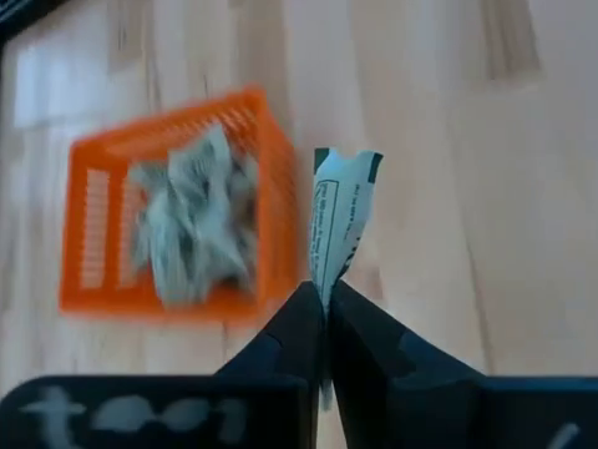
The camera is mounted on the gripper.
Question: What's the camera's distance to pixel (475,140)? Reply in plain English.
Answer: The photo places pixel (475,140) at a depth of 19.8 cm.

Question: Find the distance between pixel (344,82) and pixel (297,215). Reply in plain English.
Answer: The distance separating pixel (344,82) and pixel (297,215) is roughly 8.2 cm.

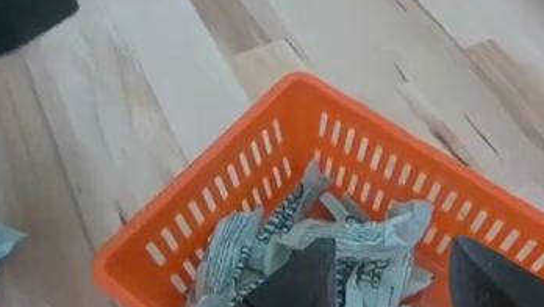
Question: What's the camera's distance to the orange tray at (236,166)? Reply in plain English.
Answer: The photo places the orange tray at (236,166) at a depth of 20.7 cm.

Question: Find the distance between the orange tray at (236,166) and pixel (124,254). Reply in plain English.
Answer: The distance separating the orange tray at (236,166) and pixel (124,254) is roughly 5.4 cm.

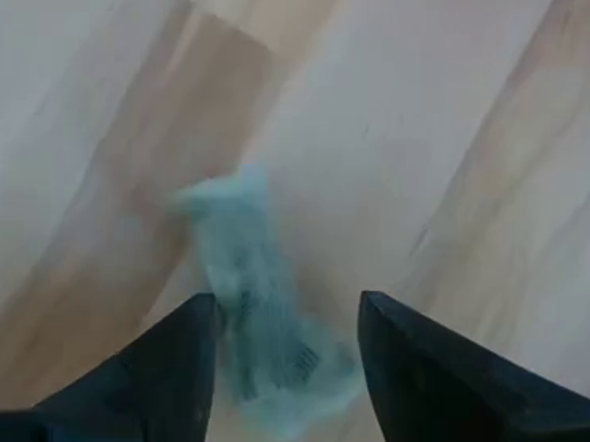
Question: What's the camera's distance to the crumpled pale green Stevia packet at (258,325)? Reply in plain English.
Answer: The photo places the crumpled pale green Stevia packet at (258,325) at a depth of 11.1 cm.

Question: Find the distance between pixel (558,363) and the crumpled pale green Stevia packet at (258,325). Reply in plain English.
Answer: The distance separating pixel (558,363) and the crumpled pale green Stevia packet at (258,325) is roughly 7.1 cm.

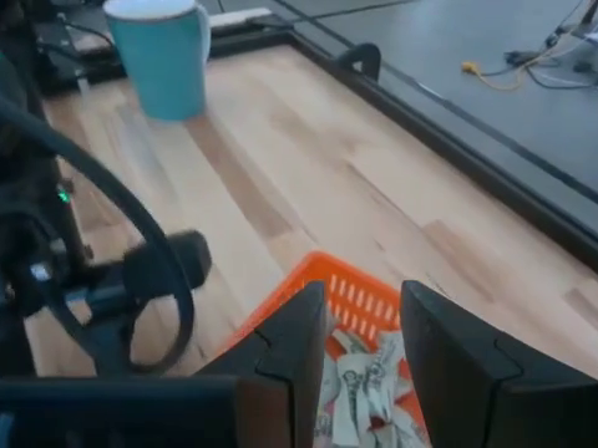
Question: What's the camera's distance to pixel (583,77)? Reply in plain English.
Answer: The photo places pixel (583,77) at a depth of 245.6 cm.

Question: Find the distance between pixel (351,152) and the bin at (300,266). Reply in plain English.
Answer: The distance separating pixel (351,152) and the bin at (300,266) is roughly 22.3 cm.

